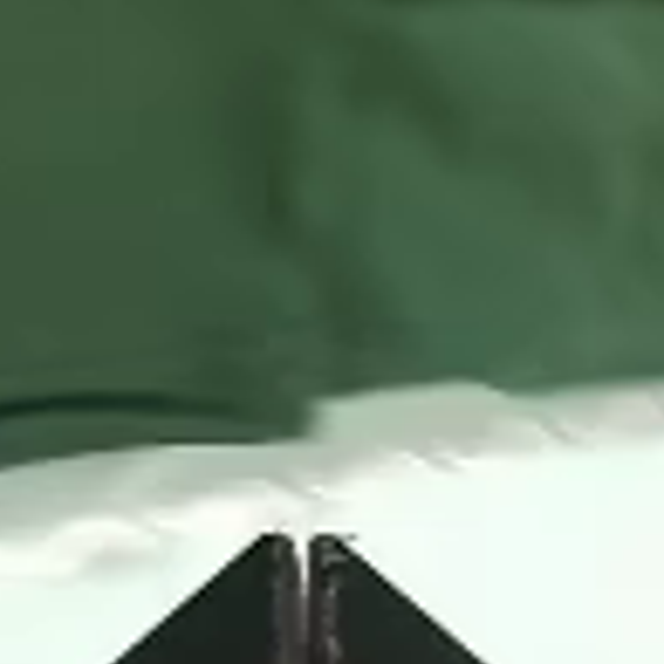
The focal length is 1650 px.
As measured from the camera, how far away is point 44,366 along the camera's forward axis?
0.997 feet

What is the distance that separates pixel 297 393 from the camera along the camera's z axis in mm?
337

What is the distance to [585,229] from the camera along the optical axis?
37.3 cm

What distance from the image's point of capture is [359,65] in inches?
13.23

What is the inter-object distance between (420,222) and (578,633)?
0.11 m

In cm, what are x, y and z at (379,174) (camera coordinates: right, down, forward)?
(1.0, -3.3, 34.2)

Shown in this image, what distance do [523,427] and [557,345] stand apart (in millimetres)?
20

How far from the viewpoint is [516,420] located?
0.37 metres

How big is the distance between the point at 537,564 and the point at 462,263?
7.3cm

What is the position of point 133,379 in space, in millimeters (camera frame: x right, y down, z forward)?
(-38, 9, 315)

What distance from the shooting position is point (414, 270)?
1.145ft

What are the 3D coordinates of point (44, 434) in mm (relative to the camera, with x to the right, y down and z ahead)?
(-53, 19, 306)

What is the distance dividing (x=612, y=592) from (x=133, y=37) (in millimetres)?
176

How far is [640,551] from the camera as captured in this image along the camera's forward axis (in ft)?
1.29

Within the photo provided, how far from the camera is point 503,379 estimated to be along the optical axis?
36.7cm

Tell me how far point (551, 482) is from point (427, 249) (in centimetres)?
6.6

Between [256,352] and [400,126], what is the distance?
0.06m

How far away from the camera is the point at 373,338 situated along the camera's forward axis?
345mm
